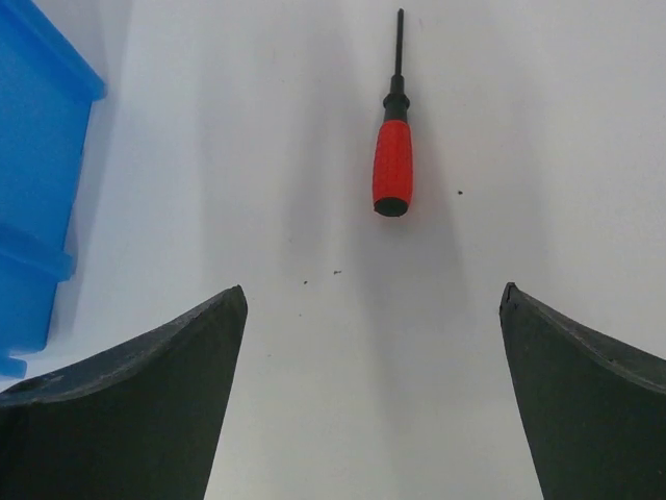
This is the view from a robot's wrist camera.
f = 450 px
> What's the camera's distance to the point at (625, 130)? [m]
Roughly 0.246 m.
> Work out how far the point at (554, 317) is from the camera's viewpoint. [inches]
About 4.4 in from the camera.
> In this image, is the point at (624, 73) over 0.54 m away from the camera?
no
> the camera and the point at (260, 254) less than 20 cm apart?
no
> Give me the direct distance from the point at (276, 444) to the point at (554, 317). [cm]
15.6 cm or so.
